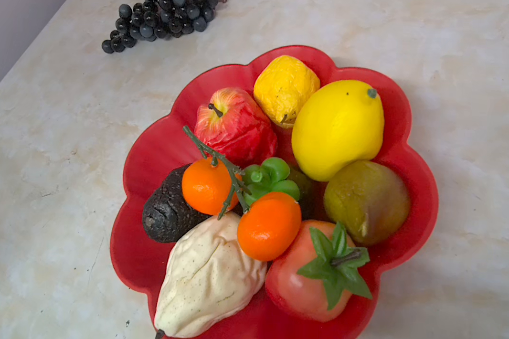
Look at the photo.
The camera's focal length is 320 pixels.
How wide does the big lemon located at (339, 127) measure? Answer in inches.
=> About 2.8 in.
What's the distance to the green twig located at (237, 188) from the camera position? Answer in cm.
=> Roughly 21.6 cm from the viewpoint.
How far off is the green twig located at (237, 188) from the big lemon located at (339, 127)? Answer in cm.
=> Around 7.9 cm, point to point.
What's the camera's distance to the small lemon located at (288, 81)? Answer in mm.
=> Roughly 265 mm from the viewpoint.
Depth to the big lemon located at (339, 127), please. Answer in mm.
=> I'd say 217 mm.
